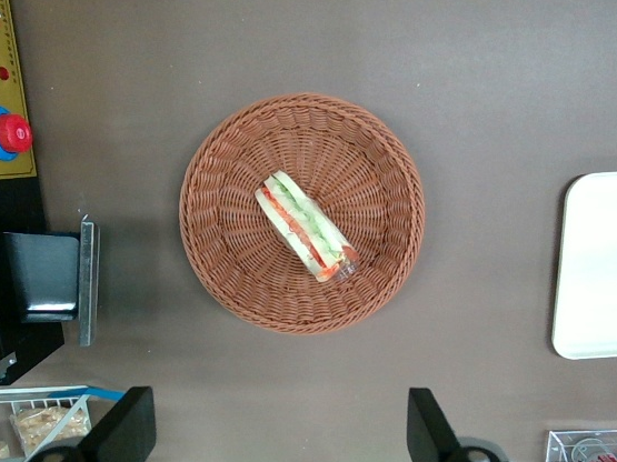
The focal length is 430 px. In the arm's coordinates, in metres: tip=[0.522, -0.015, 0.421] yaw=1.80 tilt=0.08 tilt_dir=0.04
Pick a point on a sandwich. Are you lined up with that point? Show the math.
Sandwich: at (306, 227)
Spot straight below the gripper: (308, 232)
Error right in the image ≈ -0.002 m
Error up in the image ≈ 0.005 m
Image right, in the arm's axes = (cos(yaw), sin(yaw)) = (cos(1.80), sin(1.80)) = (-0.227, 0.974)
Image up, in the arm's axes = (-sin(yaw), cos(yaw)) = (-0.974, -0.227)
Move = error right · image right + error up · image up = -0.002 · (-0.227, 0.974) + 0.005 · (-0.974, -0.227) = (-0.004, -0.003) m
Goal = tip + move = (0.522, -0.015) + (-0.004, -0.003) = (0.518, -0.018) m
Distance to move = √((-0.004)² + (-0.003)²) = 0.005 m
Lined up (within 0.02 m)? 0.005 < 0.02, so yes
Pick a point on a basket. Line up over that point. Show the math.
Basket: at (226, 152)
Spot straight below the gripper: (308, 232)
Error right in the image ≈ -0.099 m
Error up in the image ≈ 0.087 m
Image right, in the arm's axes = (cos(yaw), sin(yaw)) = (cos(1.80), sin(1.80)) = (-0.227, 0.974)
Image up, in the arm's axes = (-sin(yaw), cos(yaw)) = (-0.974, -0.227)
Move = error right · image right + error up · image up = -0.099 · (-0.227, 0.974) + 0.087 · (-0.974, -0.227) = (-0.062, -0.116) m
Goal = tip + move = (0.522, -0.015) + (-0.062, -0.116) = (0.460, -0.131) m
Distance to move = √((-0.062)² + (-0.116)²) = 0.132 m
Lined up before the move (within 0.02 m)? 0.132 ≥ 0.02, so no
